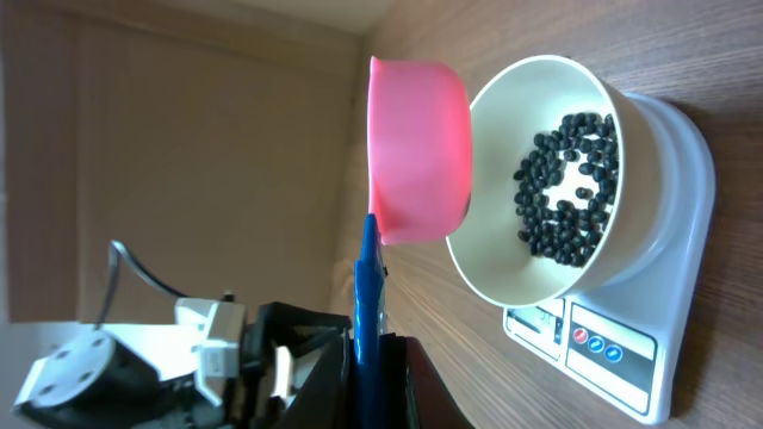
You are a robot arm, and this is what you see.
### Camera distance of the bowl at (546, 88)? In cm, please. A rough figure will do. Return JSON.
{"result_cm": 28}

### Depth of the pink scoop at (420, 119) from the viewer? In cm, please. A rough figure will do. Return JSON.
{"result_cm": 13}

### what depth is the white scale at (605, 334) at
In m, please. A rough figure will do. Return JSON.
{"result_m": 0.27}

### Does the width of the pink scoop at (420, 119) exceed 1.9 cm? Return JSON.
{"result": true}

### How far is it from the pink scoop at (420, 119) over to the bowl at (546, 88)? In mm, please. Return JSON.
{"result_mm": 190}

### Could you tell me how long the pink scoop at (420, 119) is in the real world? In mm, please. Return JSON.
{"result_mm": 64}

